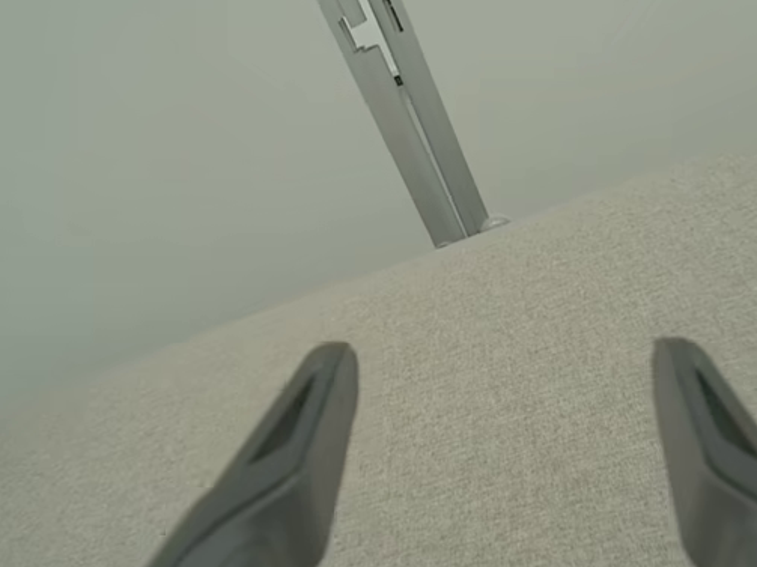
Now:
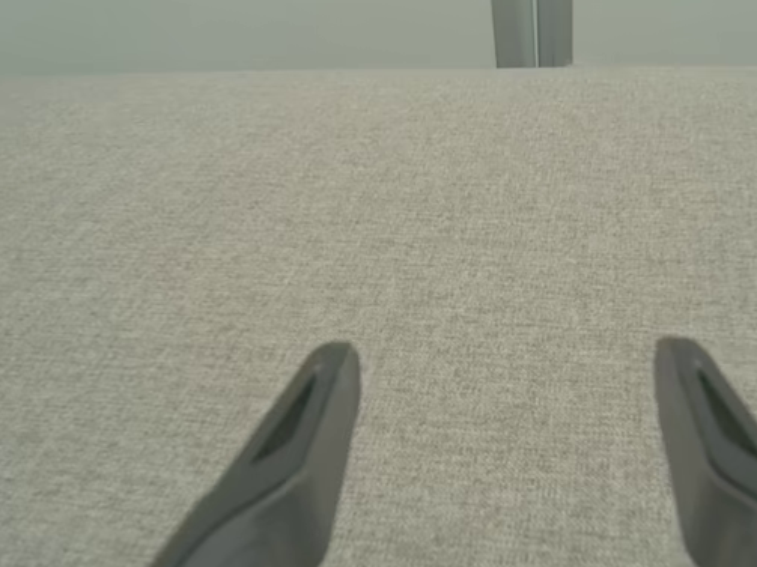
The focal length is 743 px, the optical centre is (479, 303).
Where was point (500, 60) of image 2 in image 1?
[435, 236]
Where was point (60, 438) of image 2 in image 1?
out of view
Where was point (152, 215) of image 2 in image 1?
[228, 432]
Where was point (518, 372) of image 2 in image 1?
[467, 441]
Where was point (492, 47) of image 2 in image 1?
[423, 227]
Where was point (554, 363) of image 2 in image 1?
[486, 429]
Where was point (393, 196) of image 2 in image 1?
[373, 368]
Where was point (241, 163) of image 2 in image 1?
[272, 381]
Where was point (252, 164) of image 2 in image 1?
[279, 379]
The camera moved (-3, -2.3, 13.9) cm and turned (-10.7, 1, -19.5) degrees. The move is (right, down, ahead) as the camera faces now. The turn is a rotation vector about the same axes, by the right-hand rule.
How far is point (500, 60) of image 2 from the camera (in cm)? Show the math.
In image 1: (435, 236)
Lens distortion: small
Corrected for the turn = (435, 236) rotated by (10.7, -1, 19.5) degrees = (470, 81)
Parallax in x = 470 − 500 = -30 px
Pixels from centre = 470 − 479 = -9 px
Depth = (focal length × move right − pixels from centre × move ahead) / parallax = (743 × (-3) − (-9) × 13.9) / (-30) = (-2229 − (-125.1)) / (-30) = -2103.9 / (-30) = 70.1 cm
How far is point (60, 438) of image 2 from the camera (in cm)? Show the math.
In image 1: out of view, so can't triangulate
Depth ≈ 18.2 cm
